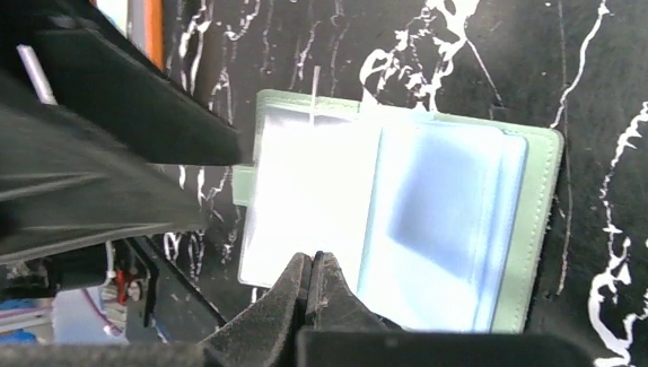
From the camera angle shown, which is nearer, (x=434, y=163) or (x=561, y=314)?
(x=561, y=314)

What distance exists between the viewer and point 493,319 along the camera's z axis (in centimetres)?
19.4

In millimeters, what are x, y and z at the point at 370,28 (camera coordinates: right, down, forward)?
(24, -78, 251)

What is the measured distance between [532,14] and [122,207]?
165mm

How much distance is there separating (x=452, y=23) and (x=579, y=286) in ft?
0.40

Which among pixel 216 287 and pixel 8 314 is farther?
pixel 8 314

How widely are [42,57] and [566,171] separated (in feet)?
0.66

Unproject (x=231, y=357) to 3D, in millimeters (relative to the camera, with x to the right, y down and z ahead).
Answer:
(-14, 26, 72)

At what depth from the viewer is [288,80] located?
30.2 centimetres

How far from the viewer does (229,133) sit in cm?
20.1

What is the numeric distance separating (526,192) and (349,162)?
9.3 cm

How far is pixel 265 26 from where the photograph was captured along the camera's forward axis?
0.32 meters

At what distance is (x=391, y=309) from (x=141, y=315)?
34.6cm

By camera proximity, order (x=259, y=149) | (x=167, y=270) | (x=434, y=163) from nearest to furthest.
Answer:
(x=434, y=163)
(x=259, y=149)
(x=167, y=270)

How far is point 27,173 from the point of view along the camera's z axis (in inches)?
6.20

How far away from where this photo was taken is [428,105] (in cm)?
22.4

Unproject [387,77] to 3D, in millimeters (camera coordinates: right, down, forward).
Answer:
(31, -52, 243)

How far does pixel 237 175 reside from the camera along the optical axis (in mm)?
254

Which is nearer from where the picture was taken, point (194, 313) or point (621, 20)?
point (621, 20)

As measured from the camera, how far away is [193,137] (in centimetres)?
20.2

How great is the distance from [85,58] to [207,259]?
22.5 centimetres

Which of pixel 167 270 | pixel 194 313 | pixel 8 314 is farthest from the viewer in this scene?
pixel 8 314

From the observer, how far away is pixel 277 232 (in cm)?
26.6
